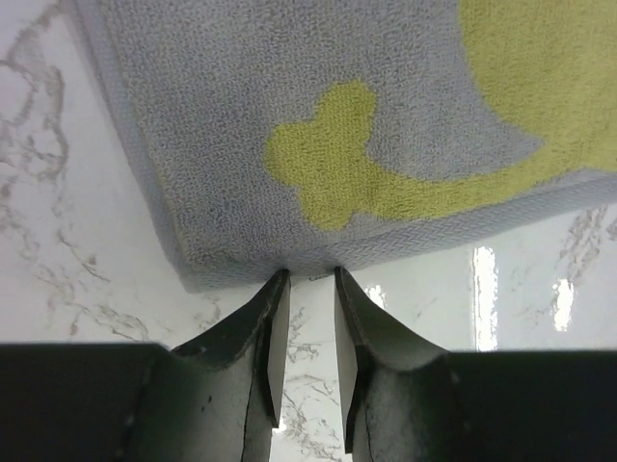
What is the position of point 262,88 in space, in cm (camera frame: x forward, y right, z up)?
(11.7, -1.6, 4.5)

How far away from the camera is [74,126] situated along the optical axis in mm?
114

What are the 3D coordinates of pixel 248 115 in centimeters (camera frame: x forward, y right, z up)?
(12.0, -2.1, 3.7)

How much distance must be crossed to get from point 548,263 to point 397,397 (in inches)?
6.64

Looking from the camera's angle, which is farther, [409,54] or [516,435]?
[409,54]

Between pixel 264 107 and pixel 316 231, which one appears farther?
pixel 316 231

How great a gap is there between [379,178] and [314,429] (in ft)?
0.46

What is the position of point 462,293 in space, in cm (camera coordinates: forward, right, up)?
(17.8, 7.0, -2.9)

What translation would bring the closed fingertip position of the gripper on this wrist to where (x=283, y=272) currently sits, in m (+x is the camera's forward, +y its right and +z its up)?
(-0.007, -0.010, 0.003)

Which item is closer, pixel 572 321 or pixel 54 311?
pixel 54 311

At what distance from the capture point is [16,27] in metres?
0.10

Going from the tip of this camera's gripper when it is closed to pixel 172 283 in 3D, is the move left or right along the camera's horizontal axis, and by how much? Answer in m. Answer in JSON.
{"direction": "left", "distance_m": 0.052}

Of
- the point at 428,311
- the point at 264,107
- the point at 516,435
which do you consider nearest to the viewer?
the point at 516,435

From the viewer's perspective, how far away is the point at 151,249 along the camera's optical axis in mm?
136

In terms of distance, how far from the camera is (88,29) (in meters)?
0.10

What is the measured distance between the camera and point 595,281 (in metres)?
0.19

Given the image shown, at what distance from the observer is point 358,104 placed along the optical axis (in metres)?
0.12

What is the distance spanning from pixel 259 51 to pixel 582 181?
0.453 ft

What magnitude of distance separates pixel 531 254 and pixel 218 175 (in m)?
0.15

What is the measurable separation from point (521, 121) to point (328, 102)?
2.86 inches

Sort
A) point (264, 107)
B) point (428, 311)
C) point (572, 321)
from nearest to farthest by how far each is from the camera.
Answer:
1. point (264, 107)
2. point (428, 311)
3. point (572, 321)

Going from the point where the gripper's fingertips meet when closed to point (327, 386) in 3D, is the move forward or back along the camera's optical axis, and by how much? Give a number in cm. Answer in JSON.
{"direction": "forward", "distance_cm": 3.7}

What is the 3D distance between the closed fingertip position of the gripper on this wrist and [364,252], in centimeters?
2.4

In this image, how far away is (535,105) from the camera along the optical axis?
136 mm

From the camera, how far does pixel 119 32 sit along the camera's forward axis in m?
0.11

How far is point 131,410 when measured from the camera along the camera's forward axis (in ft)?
0.11

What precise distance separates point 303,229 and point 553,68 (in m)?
0.10
